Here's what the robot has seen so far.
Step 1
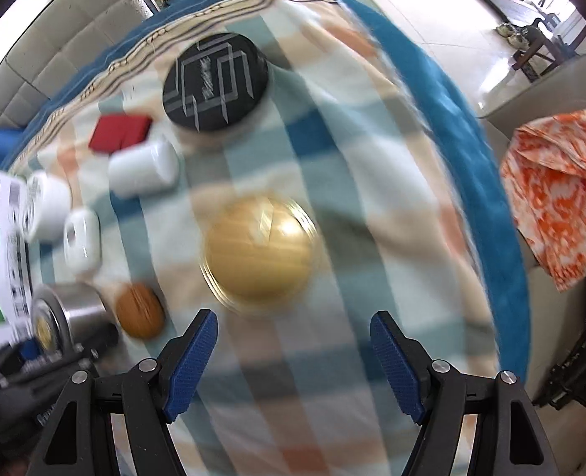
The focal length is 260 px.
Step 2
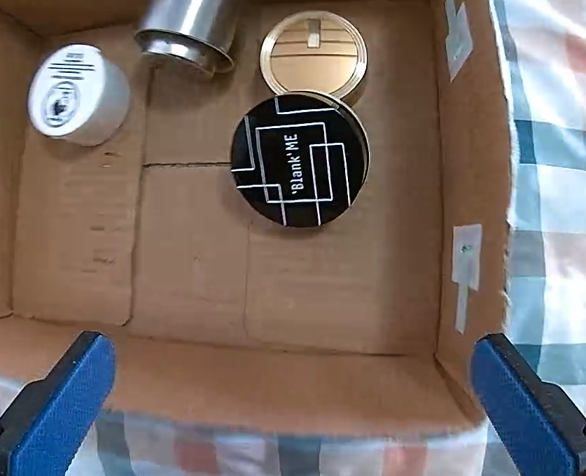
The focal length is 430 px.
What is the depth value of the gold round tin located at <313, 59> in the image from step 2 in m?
0.238 m
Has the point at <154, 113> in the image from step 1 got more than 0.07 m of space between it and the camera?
yes
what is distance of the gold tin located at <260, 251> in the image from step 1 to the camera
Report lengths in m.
0.123 m
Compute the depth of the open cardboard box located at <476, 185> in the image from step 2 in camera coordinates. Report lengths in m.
0.187 m
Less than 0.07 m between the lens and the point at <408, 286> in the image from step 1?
no
